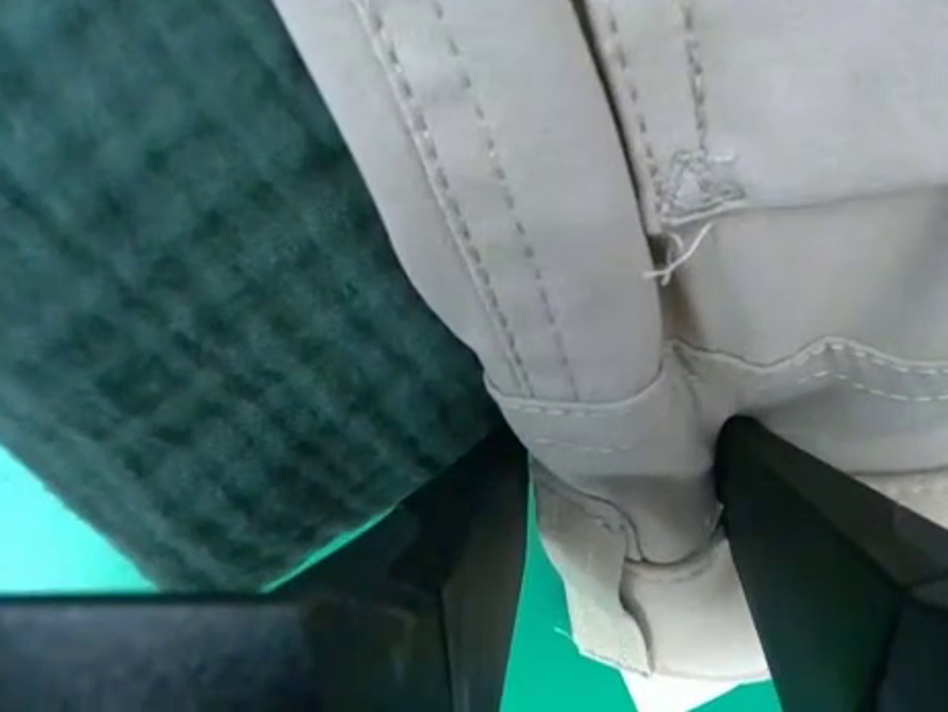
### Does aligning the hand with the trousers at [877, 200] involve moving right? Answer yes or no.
yes

